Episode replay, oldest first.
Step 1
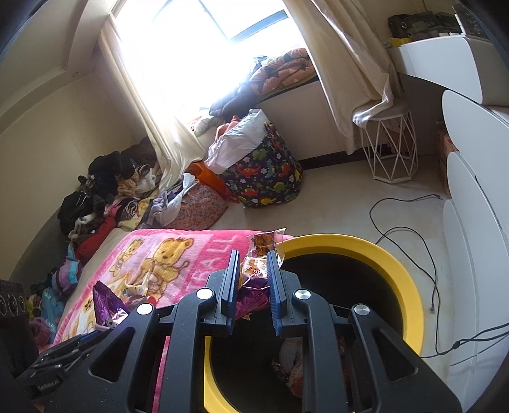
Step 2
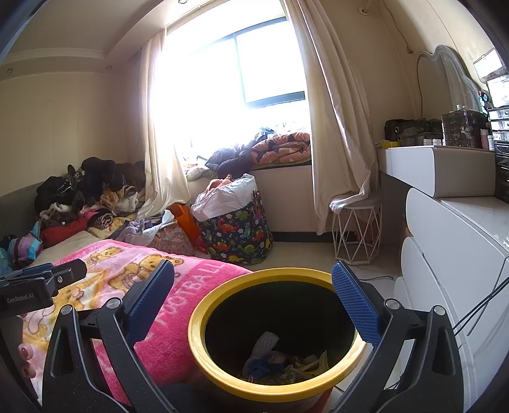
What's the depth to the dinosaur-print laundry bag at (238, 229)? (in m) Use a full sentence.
In camera coordinates, the dinosaur-print laundry bag at (238, 229) has a depth of 1.32 meters.

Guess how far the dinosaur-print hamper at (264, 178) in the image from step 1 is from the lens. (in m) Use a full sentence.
The estimated depth of the dinosaur-print hamper at (264, 178) in the image from step 1 from the camera is 1.22 meters.

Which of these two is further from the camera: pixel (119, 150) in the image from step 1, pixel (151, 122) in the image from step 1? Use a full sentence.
When pixel (119, 150) in the image from step 1 and pixel (151, 122) in the image from step 1 are compared by camera distance, the farther is pixel (119, 150) in the image from step 1.

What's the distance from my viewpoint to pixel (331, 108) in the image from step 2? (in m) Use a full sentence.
The range from the camera to pixel (331, 108) in the image from step 2 is 1.09 meters.

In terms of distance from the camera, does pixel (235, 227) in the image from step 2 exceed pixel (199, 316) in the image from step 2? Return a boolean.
true

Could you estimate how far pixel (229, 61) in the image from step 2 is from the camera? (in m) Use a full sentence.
Pixel (229, 61) in the image from step 2 lies at roughly 2.11 meters from the camera.

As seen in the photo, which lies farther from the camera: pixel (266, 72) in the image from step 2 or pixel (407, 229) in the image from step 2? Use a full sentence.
Of the pair pixel (266, 72) in the image from step 2 and pixel (407, 229) in the image from step 2, the one farther out is pixel (266, 72) in the image from step 2.

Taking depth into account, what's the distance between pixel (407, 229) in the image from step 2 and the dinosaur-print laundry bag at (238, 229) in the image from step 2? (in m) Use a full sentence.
The distance from pixel (407, 229) in the image from step 2 to the dinosaur-print laundry bag at (238, 229) in the image from step 2 is 1.07 meters.

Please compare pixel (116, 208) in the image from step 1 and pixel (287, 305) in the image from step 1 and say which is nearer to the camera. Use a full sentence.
Measured from the camera, the closer of pixel (116, 208) in the image from step 1 and pixel (287, 305) in the image from step 1 is pixel (287, 305) in the image from step 1.

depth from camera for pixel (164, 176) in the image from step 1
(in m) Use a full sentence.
Pixel (164, 176) in the image from step 1 lies at roughly 1.75 meters from the camera.

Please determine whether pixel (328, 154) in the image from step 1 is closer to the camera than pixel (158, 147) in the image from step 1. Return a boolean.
true

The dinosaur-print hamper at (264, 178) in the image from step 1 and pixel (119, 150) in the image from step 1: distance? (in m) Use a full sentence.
Going straight from the dinosaur-print hamper at (264, 178) in the image from step 1 to pixel (119, 150) in the image from step 1 covers 2.25 meters.

